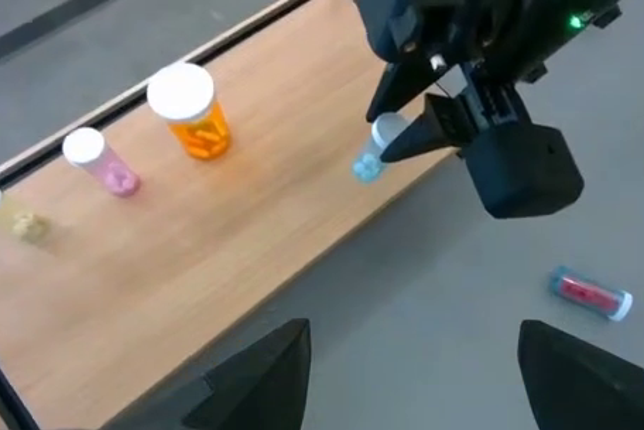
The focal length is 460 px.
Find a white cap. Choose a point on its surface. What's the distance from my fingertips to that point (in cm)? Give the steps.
Where the fingertips would meet: pixel (417, 338), depth ≈ 11.0 cm
White cap: pixel (181, 84), depth ≈ 31.3 cm
Ahead = object depth − fingertip depth = 31.3 − 11.0 = 20.3 cm
Right of the fingertips ≈ -14.4 cm
Down from the fingertips ≈ -13.9 cm
Total distance = √(ahead² + right² + down²) = √(20.3² + (-14.4)² + (-13.9)²) = 28.5 cm
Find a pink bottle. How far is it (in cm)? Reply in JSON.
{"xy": [91, 154], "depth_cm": 29.9}
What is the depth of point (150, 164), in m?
0.366
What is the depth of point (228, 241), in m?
0.354
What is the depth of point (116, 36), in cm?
141.3
